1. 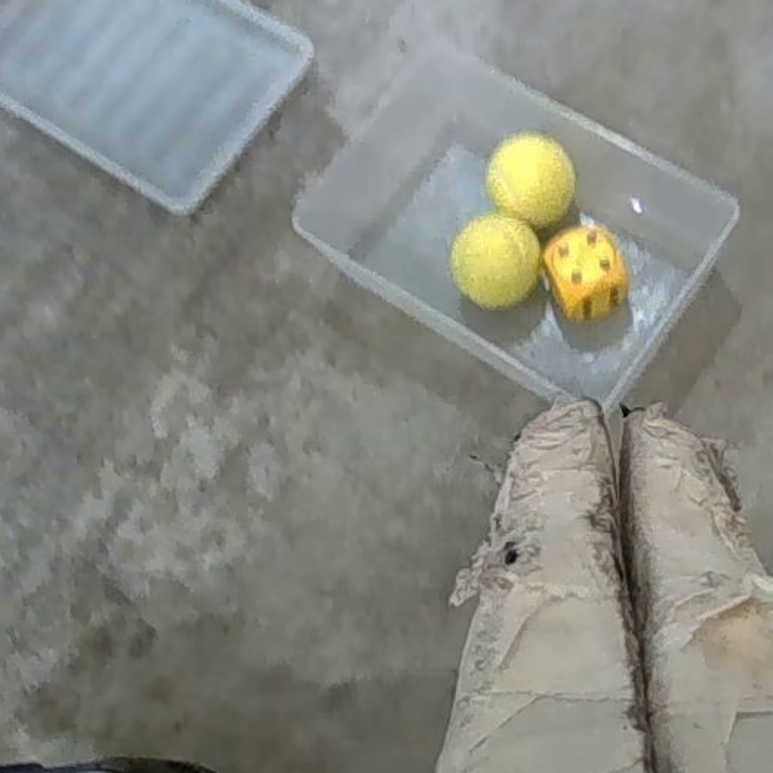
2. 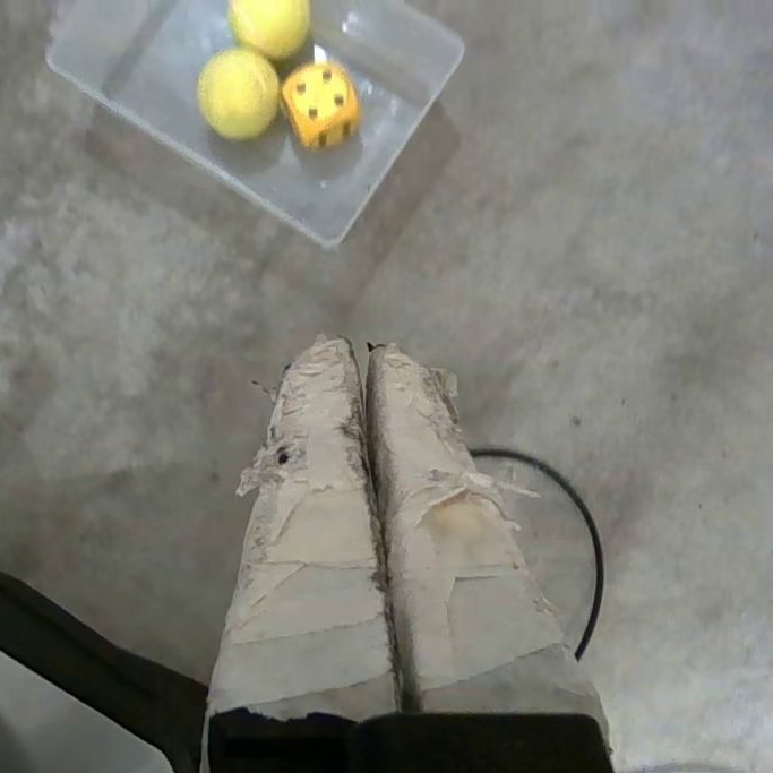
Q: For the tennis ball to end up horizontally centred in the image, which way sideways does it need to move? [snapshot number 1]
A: Left
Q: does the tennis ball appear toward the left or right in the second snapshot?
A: Left
